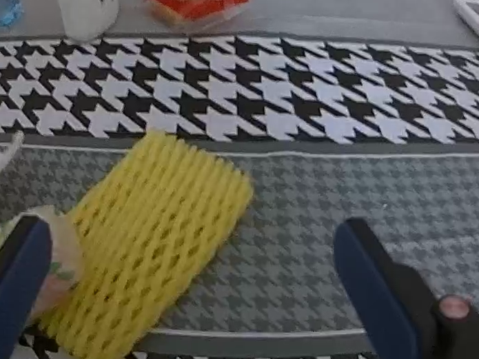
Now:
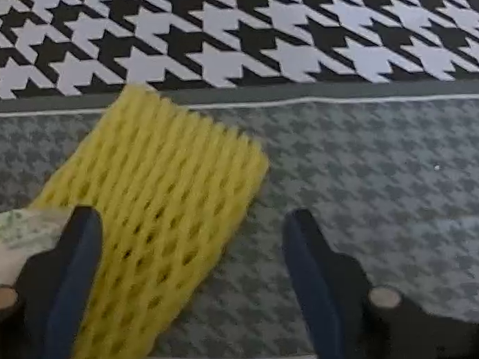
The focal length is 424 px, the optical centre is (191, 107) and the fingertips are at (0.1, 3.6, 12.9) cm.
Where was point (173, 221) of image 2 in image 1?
[182, 226]
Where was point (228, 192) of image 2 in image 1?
[223, 210]
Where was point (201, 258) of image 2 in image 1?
[200, 255]
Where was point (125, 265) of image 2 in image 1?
[143, 254]
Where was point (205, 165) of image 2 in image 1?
[207, 189]
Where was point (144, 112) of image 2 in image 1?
[162, 149]
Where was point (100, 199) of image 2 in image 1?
[124, 208]
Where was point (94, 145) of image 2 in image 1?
[122, 171]
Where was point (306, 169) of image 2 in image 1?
[281, 200]
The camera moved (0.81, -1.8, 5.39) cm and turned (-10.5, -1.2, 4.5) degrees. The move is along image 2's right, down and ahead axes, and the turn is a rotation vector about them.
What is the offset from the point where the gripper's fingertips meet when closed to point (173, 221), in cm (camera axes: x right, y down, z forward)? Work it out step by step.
Same point in image 1: (182, 226)
Lens distortion: small
Without the rotation = (182, 226) rotated by (10.5, 1.2, -4.5) degrees = (197, 145)
Shift in y = 145 − 221 = -76 px
Pixels from centre = 145 − 107 = 38 px
Depth = (focal length × move down − pixels from centre × move ahead) / shift = (424 × (-1.8) − 38 × 5.39) / (-76) = (-763.2 − 204.82) / (-76) = -968.02 / (-76) = 12.7 cm
Right of the camera = (x − centre x) × depth / focal length = (173 − 191) × 12.7 / 424 = -0.5 cm
Down from the camera = (y − centre y) × depth / focal length = (221 − 107) × 12.7 / 424 = 3.4 cm
From the fingertips = (right, down, depth) − fingertips = (-0.5, 3.4, 12.7) − (0.1, 3.6, 12.9) = (-0.6, -0.2, -0.2) cm
Is that point where the fingertips would close? yes
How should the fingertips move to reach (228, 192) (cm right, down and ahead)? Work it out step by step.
Same point in image 1: (223, 210)
Lens distortion: small
Without the rotation = (223, 210) rotated by (10.5, 1.2, -4.5) degrees = (236, 127)
Shift in y = 127 − 192 = -65 px
Pixels from centre = 127 − 107 = 20 px
Depth = (focal length × move down − pixels from centre × move ahead) / shift = (424 × (-1.8) − 20 × 5.39) / (-65) = (-763.2 − 107.8) / (-65) = -871 / (-65) = 13.4 cm
Right of the camera = (x − centre x) × depth / focal length = (228 − 191) × 13.4 / 424 = 1.2 cm
Down from the camera = (y − centre y) × depth / focal length = (192 − 107) × 13.4 / 424 = 2.7 cm
From the fingertips = (right, down, depth) − fingertips = (1.2, 2.7, 13.4) − (0.1, 3.6, 12.9) = (1.1, -0.9, 0.5) cm
Is that point where the fingertips would close? maybe
